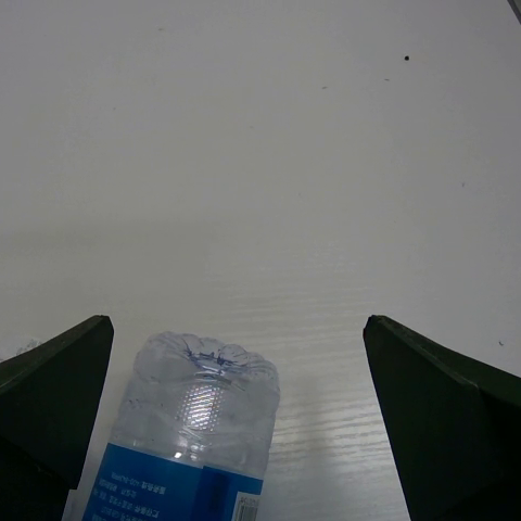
end effector lateral offset to the bottle at (186, 458) (metres; use signs: + is right): -0.018
the blue label at (140, 487) lateral displacement (metres; count right as positive): -0.032
